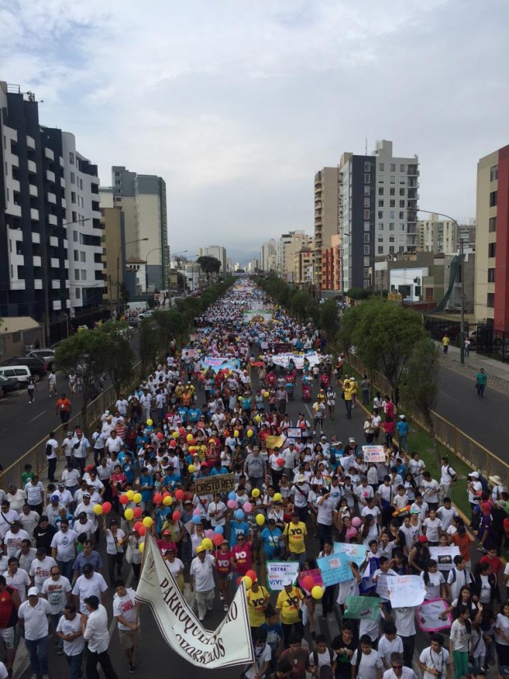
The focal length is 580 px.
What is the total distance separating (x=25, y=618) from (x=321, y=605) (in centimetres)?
451

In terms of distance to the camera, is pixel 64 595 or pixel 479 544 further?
pixel 479 544

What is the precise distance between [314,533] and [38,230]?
163 feet

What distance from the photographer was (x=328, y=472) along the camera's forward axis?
12727mm

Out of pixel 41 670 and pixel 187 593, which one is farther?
pixel 187 593

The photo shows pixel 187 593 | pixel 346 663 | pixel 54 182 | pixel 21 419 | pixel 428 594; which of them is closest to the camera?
pixel 346 663

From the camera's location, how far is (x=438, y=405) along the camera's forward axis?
25281 millimetres

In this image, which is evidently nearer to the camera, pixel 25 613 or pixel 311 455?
pixel 25 613

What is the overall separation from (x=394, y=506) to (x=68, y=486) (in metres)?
7.26

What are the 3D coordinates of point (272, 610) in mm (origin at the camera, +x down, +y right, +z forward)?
(3387, 231, 7281)

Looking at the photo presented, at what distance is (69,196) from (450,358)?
44.4 m

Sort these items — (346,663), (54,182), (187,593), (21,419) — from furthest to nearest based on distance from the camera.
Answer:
(54,182), (21,419), (187,593), (346,663)

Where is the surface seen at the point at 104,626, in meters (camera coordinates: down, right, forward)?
(3.56, -1.86, 7.23)

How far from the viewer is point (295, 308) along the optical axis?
62.7m

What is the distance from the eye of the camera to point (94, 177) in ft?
231

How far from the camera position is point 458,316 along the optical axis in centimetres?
5453

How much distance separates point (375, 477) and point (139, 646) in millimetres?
6442

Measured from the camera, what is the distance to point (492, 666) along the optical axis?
772 cm

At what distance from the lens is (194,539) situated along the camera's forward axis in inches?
374

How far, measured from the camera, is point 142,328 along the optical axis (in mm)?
31219

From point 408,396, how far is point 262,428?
4.58 meters

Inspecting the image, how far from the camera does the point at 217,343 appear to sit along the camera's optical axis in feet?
125

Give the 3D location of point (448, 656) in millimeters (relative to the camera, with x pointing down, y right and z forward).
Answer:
(3545, 2172, 6516)
